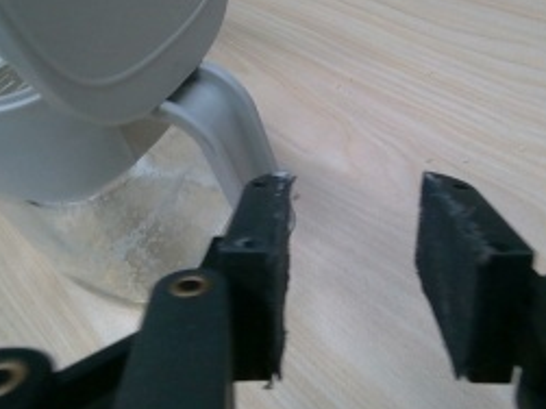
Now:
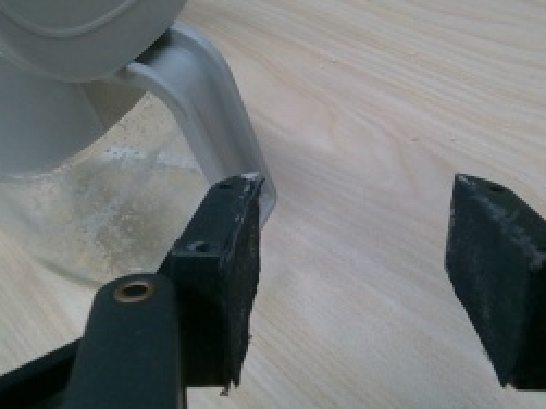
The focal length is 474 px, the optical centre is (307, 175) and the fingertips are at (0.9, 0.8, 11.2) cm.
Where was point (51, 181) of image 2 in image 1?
[85, 208]
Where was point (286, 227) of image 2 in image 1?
[303, 247]
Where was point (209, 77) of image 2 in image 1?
[234, 110]
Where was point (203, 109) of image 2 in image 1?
[228, 142]
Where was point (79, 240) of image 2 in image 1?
[107, 259]
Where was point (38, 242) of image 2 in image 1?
[68, 260]
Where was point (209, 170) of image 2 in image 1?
[231, 195]
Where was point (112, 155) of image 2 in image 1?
[141, 183]
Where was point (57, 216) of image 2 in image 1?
[89, 239]
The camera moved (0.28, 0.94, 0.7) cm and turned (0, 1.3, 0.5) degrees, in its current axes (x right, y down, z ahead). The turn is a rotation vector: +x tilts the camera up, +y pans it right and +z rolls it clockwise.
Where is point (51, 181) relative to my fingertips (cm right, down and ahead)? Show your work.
In image 1: (85, 208)
Lens distortion: small
With the camera's turn undone = (85, 208) rotated by (0, -1.3, -0.5) degrees = (72, 210)
Disparity in y = 210 - 181 = 29 px
Pixels from centre = 210 - 175 = 35 px
Depth = (focal length * move down - pixels from centre * move ahead) / disparity = (474 * 0.94 - 35 * 0.7) / 29 = (445.56 - 24.5) / 29 = 421.06 / 29 = 14.5 cm
Right of the camera = (x - centre x) * depth / focal length = (51 - 307) * 14.5 / 474 = -7.8 cm
Down from the camera = (y - centre y) * depth / focal length = (181 - 175) * 14.5 / 474 = 0.2 cm
From the fingertips = (right, down, depth) - fingertips = (-7.8, 0.2, 14.5) - (0.9, 0.8, 11.2) = (-8.7, -0.6, 3.3) cm
If I closed now, would that point be between the fingertips? no
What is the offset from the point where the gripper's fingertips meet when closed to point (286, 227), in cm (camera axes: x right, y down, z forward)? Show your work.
In image 1: (303, 247)
Lens distortion: small
With the camera's turn undone = (303, 247) rotated by (0, -1.3, -0.5) degrees = (293, 247)
Disparity in y = 247 - 227 = 20 px
Pixels from centre = 247 - 175 = 72 px
Depth = (focal length * move down - pixels from centre * move ahead) / disparity = (474 * 0.94 - 72 * 0.7) / 20 = (445.56 - 50.4) / 20 = 395.16 / 20 = 19.8 cm
Right of the camera = (x - centre x) * depth / focal length = (286 - 307) * 19.8 / 474 = -0.9 cm
Down from the camera = (y - centre y) * depth / focal length = (227 - 175) * 19.8 / 474 = 2.2 cm
From the fingertips = (right, down, depth) - fingertips = (-0.9, 2.2, 19.8) - (0.9, 0.8, 11.2) = (-1.8, 1.4, 8.6) cm
If I closed now, would that point be between the fingertips? no
